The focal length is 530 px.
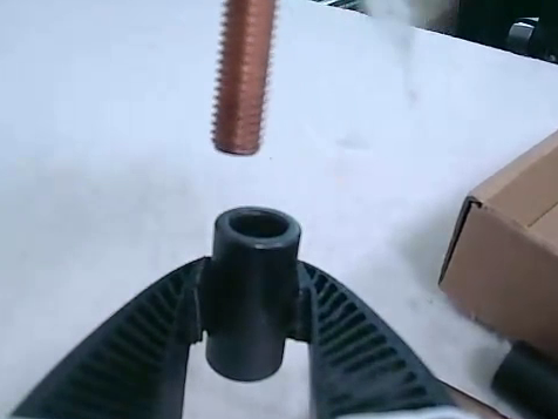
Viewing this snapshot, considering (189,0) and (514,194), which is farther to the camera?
(189,0)

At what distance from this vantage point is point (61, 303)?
0.674 ft

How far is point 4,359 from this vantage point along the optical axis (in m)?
0.184

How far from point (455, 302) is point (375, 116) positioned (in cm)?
16.0

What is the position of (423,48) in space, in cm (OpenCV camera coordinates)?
(12.1, -13.5, 44.2)

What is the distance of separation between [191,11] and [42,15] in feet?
0.452

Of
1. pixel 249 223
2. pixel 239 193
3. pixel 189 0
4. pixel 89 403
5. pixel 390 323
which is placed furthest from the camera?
pixel 189 0

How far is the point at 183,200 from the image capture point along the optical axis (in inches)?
10.30

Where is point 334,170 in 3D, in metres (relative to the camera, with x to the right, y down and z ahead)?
(0.030, -0.021, 0.286)

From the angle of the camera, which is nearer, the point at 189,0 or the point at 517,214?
the point at 517,214

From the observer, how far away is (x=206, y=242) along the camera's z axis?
0.775 ft

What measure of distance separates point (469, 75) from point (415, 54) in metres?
0.053

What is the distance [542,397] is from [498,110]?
0.233 m

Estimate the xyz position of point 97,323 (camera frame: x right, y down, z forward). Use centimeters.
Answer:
(-6.7, 4.2, 19.8)

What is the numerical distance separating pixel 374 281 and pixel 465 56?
28.3cm

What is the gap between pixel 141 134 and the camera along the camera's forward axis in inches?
12.31

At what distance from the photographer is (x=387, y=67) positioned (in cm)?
40.7

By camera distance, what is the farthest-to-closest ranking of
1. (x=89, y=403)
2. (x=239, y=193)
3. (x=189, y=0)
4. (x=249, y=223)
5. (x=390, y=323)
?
(x=189, y=0) > (x=239, y=193) > (x=390, y=323) > (x=249, y=223) > (x=89, y=403)

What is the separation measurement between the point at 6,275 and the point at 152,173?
0.298 feet

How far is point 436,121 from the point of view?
0.336 meters

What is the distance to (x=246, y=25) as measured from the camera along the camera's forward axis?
91 millimetres

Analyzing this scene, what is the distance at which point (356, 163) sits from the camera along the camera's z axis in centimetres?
29.2

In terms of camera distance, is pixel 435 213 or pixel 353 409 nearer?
pixel 353 409
